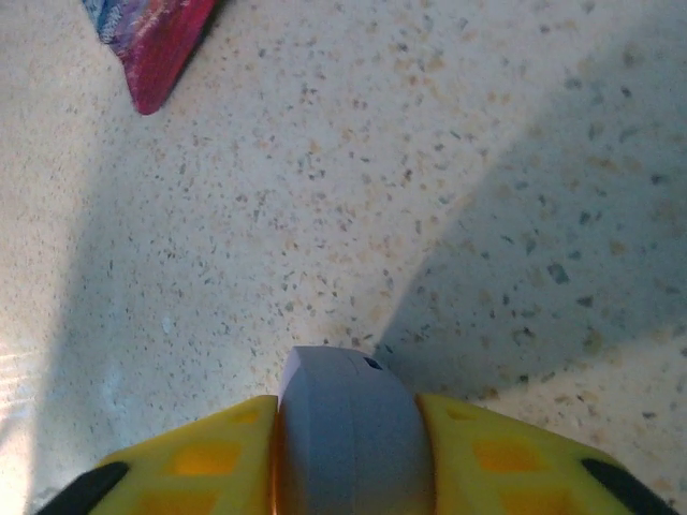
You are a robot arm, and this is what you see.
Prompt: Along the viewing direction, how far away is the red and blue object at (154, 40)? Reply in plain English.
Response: Estimated at 156 mm.

